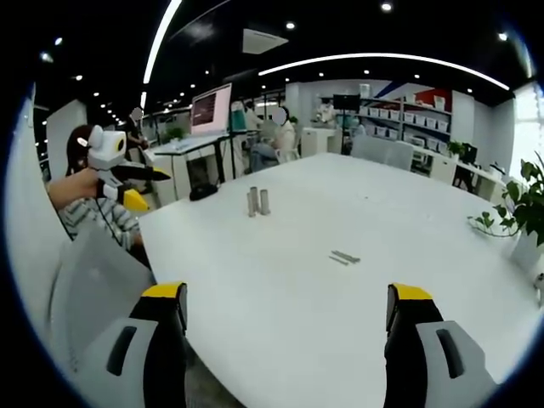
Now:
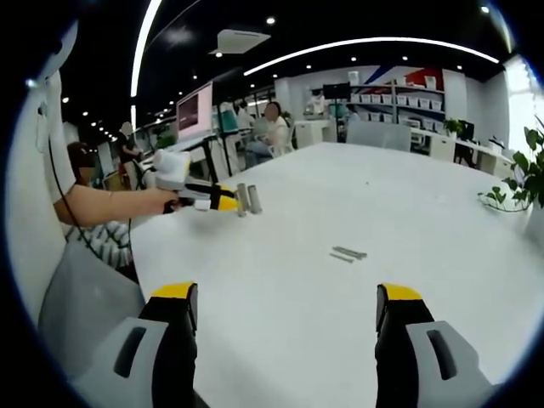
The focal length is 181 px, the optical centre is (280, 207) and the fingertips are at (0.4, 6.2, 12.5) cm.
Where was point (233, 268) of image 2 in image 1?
[242, 261]
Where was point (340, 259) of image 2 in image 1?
[337, 262]
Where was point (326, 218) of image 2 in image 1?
[327, 225]
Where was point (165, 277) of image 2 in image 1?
[175, 265]
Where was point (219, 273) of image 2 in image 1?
[229, 264]
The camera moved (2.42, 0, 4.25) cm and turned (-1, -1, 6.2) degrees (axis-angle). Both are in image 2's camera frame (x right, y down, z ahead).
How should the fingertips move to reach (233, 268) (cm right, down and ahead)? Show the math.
In image 1: (242, 261)
Lens distortion: too large to triangulate
Depth ≈ 27.1 cm
Right of the camera ≈ -7.6 cm
Down from the camera ≈ 9.8 cm
Offset = (right, down, depth) - fingertips = (-7.6, 9.8, 27.1) - (0.4, 6.2, 12.5) = (-8.0, 3.6, 14.6) cm
Between the fingers? no
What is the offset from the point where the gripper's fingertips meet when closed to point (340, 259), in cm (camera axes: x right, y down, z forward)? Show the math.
In image 1: (337, 262)
Lens distortion: small
Corrected for the turn = (337, 262) rotated by (1, 1, -6.2) degrees = (346, 252)
Disparity in y = 252 - 259 = -7 px, too small to triangulate
Depth ≈ 25.8 cm
Right of the camera ≈ 9.0 cm
Down from the camera ≈ 8.0 cm
Offset = (right, down, depth) - fingertips = (9.0, 8.0, 25.8) - (0.4, 6.2, 12.5) = (8.6, 1.8, 13.3) cm
Between the fingers? no
